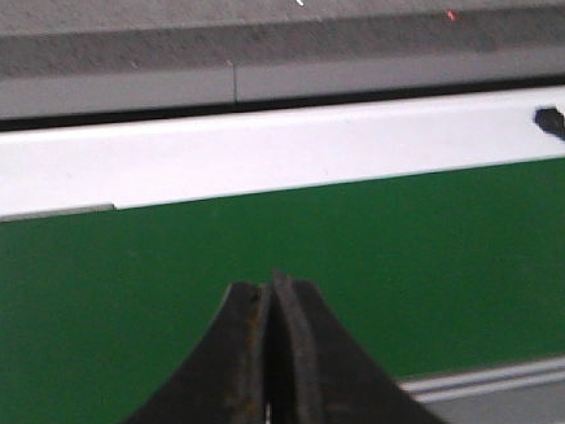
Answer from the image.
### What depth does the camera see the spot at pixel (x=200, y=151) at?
approx. 56.1 cm

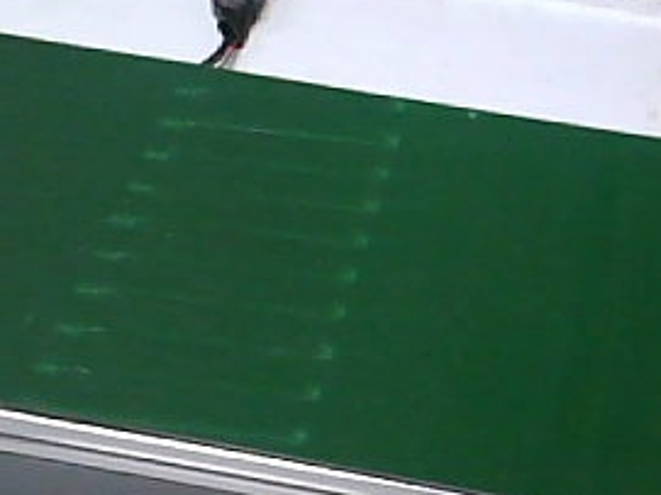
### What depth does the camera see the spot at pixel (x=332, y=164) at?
approx. 39.4 cm

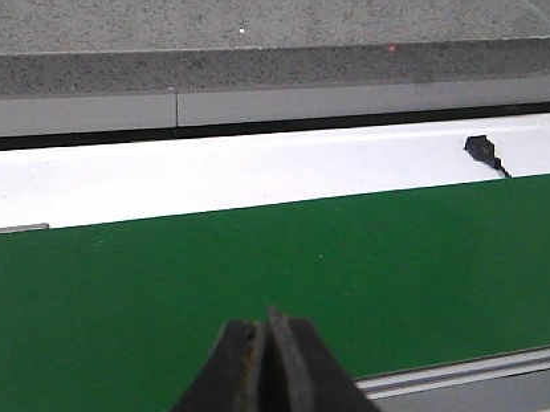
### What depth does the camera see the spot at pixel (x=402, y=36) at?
approx. 60.8 cm

